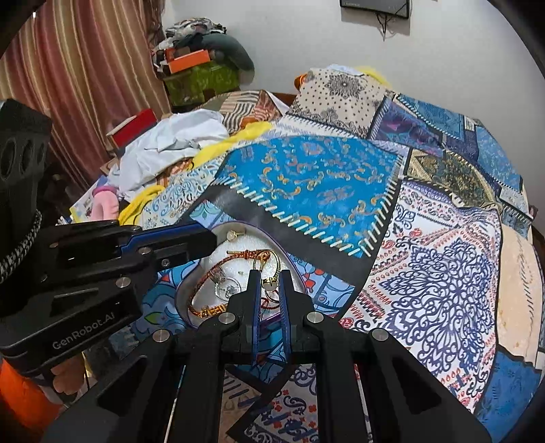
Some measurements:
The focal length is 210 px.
> i need the depth for the spot at pixel column 406, row 271
approximately 15.5 centimeters
> What's the spatial distance between the spot at pixel column 160, row 154 and the spot at pixel column 386, row 324?
approximately 70.8 centimeters
> I want to know how far the spot at pixel column 117, row 191 is from the camera.
approximately 57.3 centimeters
> Would the spot at pixel column 386, row 324 be farther from the viewpoint than the spot at pixel column 301, row 132? (yes/no)
no
> How far back from the lens is the spot at pixel column 249, row 313?
approximately 8.3 centimeters
> Find which of the spot at pixel column 179, row 299 and the spot at pixel column 160, row 154 lies farther from the camera.
the spot at pixel column 160, row 154
> Measure how far the spot at pixel column 249, row 313 and the spot at pixel column 301, row 132 are from each other.
approximately 47.3 centimeters
